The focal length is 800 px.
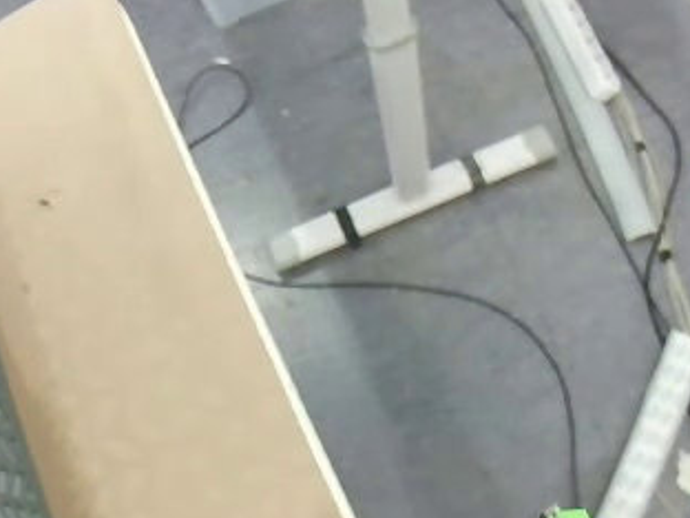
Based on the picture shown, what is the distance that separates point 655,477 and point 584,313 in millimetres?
280

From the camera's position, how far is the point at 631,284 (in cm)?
124.2

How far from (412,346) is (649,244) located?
1.396 ft

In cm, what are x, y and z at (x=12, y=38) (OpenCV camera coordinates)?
(-18.9, -13.1, 42.8)

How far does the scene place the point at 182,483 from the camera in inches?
12.34

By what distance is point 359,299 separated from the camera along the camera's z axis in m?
1.299

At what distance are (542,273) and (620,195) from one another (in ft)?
0.645

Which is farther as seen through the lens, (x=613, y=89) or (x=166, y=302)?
(x=613, y=89)

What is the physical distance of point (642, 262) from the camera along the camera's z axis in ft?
4.112

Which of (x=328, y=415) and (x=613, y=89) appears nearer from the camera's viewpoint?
(x=328, y=415)

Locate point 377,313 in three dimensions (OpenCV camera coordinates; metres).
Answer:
(0.051, 0.086, 1.286)

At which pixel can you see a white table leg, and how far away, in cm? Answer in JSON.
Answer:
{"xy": [385, 16], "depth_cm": 89.2}

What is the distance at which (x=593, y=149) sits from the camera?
1343 millimetres

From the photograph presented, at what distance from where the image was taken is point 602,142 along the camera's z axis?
1344 millimetres

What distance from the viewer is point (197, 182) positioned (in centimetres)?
36.8

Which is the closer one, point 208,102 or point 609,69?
point 609,69

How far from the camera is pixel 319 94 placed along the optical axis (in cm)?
147.4

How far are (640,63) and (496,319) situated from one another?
572mm
